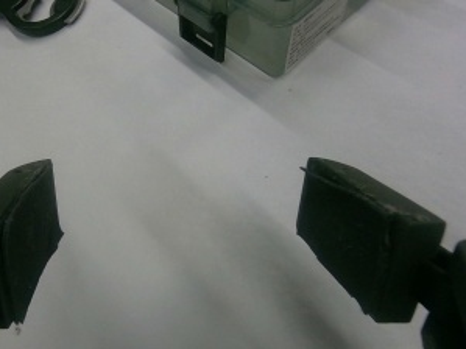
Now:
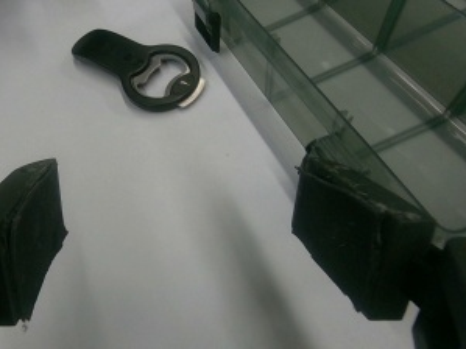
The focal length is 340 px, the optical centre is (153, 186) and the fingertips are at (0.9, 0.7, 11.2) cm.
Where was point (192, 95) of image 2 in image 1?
[75, 9]
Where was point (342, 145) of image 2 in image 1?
out of view
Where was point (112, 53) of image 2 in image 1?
out of view
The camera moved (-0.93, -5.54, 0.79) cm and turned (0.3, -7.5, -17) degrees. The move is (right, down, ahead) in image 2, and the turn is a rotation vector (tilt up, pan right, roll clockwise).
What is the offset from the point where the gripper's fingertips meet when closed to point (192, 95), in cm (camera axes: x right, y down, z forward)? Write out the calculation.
In image 1: (75, 9)
Lens distortion: small
With the camera's turn undone = (75, 9) rotated by (-0.3, 7.5, 17) degrees = (174, 5)
Parallax in y = 5 - 95 = -90 px
Pixels from centre = 5 - 186 = -181 px
Depth = (focal length * move down - pixels from centre * move ahead) / parallax = (340 * (-5.54) - (-181) * 0.79) / (-90) = (-1883.6 - (-142.99)) / (-90) = -1740.61 / (-90) = 19.3 cm
Right of the camera = (x - centre x) * depth / focal length = (192 - 153) * 19.3 / 340 = 2.2 cm
Down from the camera = (y - centre y) * depth / focal length = (95 - 186) * 19.3 / 340 = -5.2 cm
Offset = (right, down, depth) - fingertips = (2.2, -5.2, 19.3) - (0.9, 0.7, 11.2) = (1.3, -5.9, 8.1) cm
Would closing now pinch that exact spot? no
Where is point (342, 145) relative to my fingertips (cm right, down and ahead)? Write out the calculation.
In image 1: out of view, so can't triangulate
Depth by eye ≈ 12.2 cm
Right of the camera = (x - centre x) * depth / focal length = (342 - 153) * 12.2 / 340 = 6.8 cm
Down from the camera = (y - centre y) * depth / focal length = (145 - 186) * 12.2 / 340 = -1.5 cm
Offset = (right, down, depth) - fingertips = (6.8, -1.5, 12.2) - (0.9, 0.7, 11.2) = (5.9, -2.2, 1.0) cm
Would closing now pinch that exact spot? no
